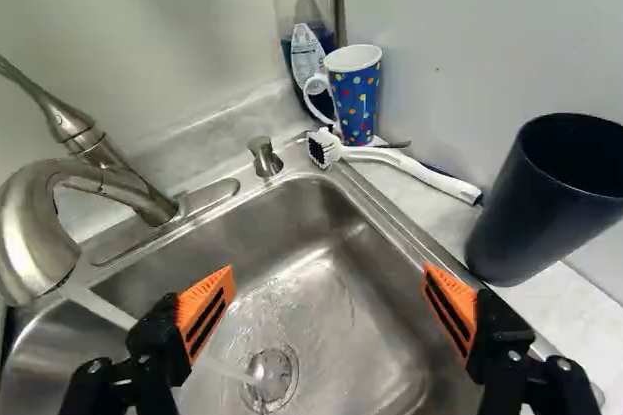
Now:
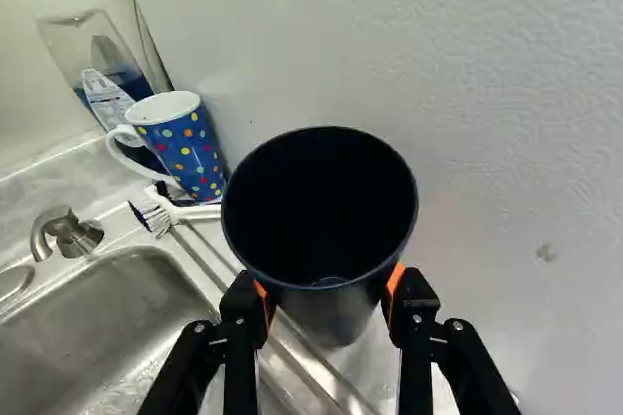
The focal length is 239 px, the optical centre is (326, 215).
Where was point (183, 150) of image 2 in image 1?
[361, 96]
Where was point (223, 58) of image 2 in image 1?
[434, 9]
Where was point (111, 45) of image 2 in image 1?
[317, 2]
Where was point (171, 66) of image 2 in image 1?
[352, 22]
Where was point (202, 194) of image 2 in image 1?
[358, 139]
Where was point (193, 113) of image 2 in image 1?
[378, 63]
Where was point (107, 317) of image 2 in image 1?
[275, 227]
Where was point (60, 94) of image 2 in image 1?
[265, 46]
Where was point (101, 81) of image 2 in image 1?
[307, 35]
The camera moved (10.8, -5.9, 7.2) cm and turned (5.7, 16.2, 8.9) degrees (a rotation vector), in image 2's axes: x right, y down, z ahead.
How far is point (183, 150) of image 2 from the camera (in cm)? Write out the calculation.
In image 1: (361, 96)
Lens distortion: small
Without the rotation = (361, 96) rotated by (-5.7, -16.2, -8.9) degrees = (277, 125)
Disparity in x = 277 - 183 = 94 px
Pixels from centre = 277 - 326 = -49 px
Depth = (focal length * move right - pixels from centre * move ahead) / disparity = (239 * 10.8 - (-49) * 7.2) / 94 = (2581.2 - (-352.8)) / 94 = 2934 / 94 = 31.2 cm
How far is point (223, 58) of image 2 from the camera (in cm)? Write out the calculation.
In image 1: (434, 9)
Lens distortion: small
Without the rotation = (434, 9) rotated by (-5.7, -16.2, -8.9) degrees = (329, 51)
Disparity in x = 329 - 223 = 106 px
Pixels from centre = 329 - 326 = 3 px
Depth = (focal length * move right - pixels from centre * move ahead) / disparity = (239 * 10.8 - 3 * 7.2) / 106 = (2581.2 - 21.6) / 106 = 2559.6 / 106 = 24.1 cm
